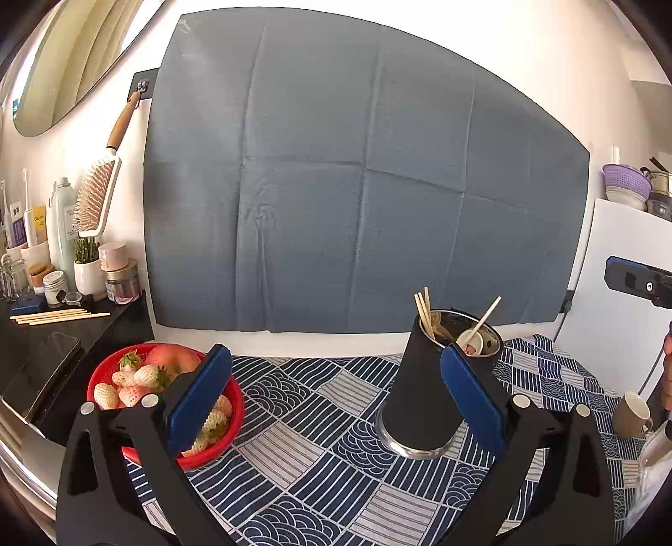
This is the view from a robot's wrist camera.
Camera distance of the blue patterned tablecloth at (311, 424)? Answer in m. 0.290 meters
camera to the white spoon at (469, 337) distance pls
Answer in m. 0.278 meters
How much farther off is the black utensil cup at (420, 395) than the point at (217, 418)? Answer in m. 0.037 meters
